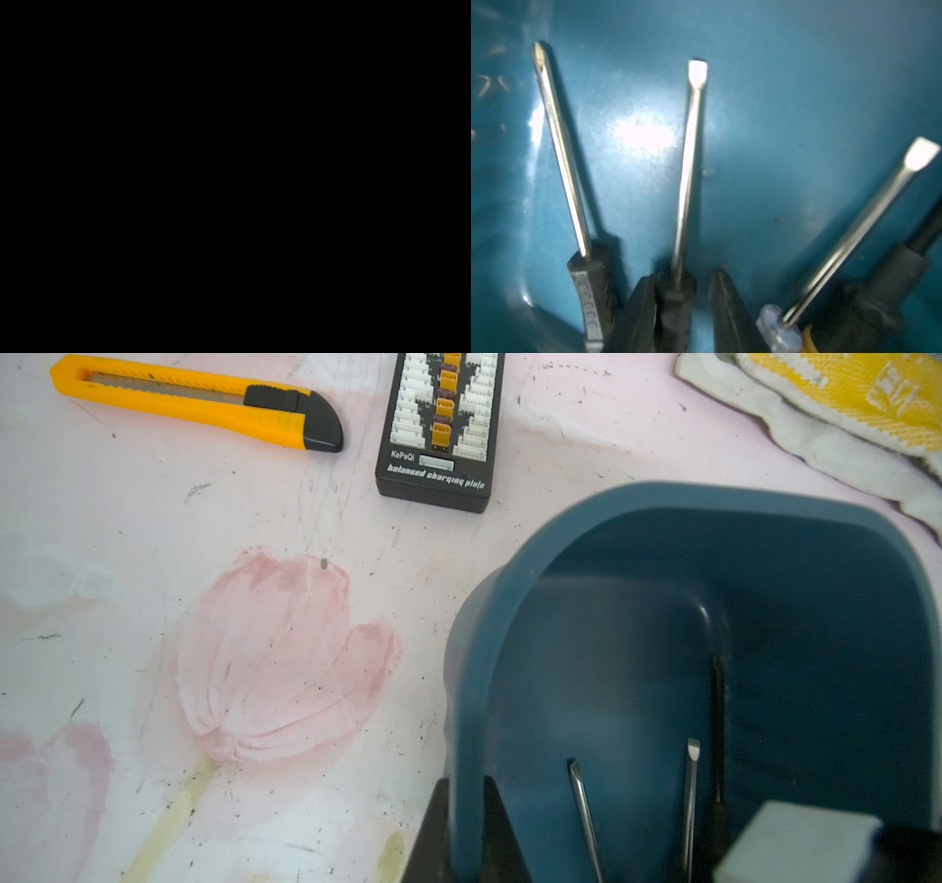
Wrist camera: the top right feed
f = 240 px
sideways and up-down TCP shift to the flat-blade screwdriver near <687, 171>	Right 0.2 cm, up 4.4 cm
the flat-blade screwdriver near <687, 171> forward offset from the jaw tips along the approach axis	1.0 cm
